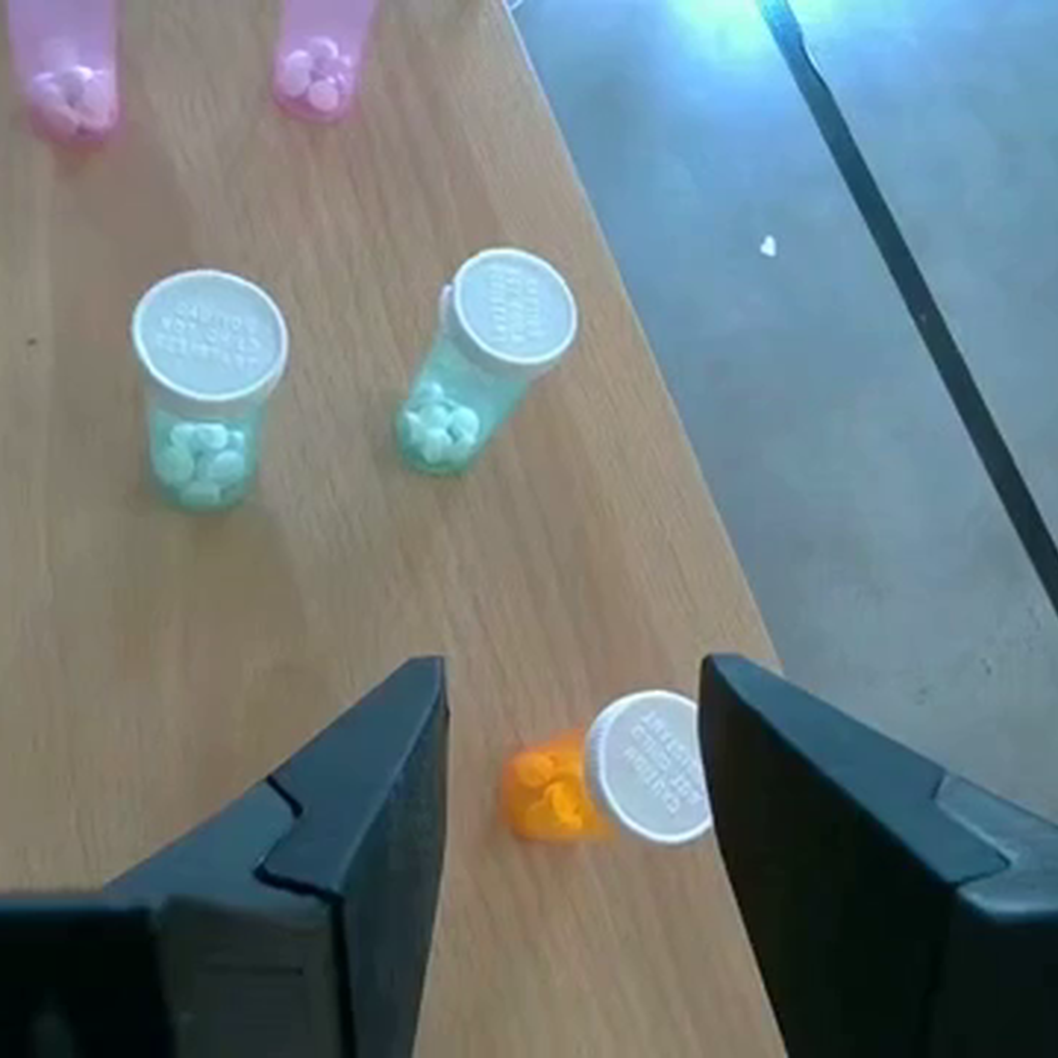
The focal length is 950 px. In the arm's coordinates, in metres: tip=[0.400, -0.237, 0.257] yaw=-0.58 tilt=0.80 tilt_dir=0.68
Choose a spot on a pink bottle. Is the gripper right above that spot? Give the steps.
Pink bottle: at (72, 107)
Spot straight below the gripper: (388, 803)
Gap right in the image: about -0.090 m
Gap up in the image: about 0.157 m
Image right, in the arm's axes = (cos(yaw), sin(yaw)) = (cos(-0.58), sin(-0.58)) = (0.836, -0.548)
Image up, in the arm's axes = (-sin(yaw), cos(yaw)) = (0.548, 0.836)
Move = gap right * image right + gap up * image up = -0.090 * (0.836, -0.548) + 0.157 * (0.548, 0.836) = (0.011, 0.181) m
Target = tip + move = (0.400, -0.237) + (0.011, 0.181) = (0.411, -0.056) m
Distance to move = sqrt(0.011^2 + 0.181^2) = 0.181 m
Lined up (within 0.02 m)? 0.181 >= 0.02, so no
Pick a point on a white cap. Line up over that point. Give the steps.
White cap: at (645, 777)
Spot straight below the gripper: (388, 803)
Gap right in the image: about 0.033 m
Gap up in the image: about -0.001 m
Image right, in the arm's axes = (cos(yaw), sin(yaw)) = (cos(-0.58), sin(-0.58)) = (0.836, -0.548)
Image up, in the arm's axes = (-sin(yaw), cos(yaw)) = (0.548, 0.836)
Move = gap right * image right + gap up * image up = 0.033 * (0.836, -0.548) + (-0.001) * (0.548, 0.836) = (0.027, -0.019) m
Target = tip + move = (0.400, -0.237) + (0.027, -0.019) = (0.427, -0.256) m
Distance to move = sqrt(0.027^2 + (-0.019)^2) = 0.033 m
Already lined up (within 0.02 m)? 0.033 >= 0.02, so no
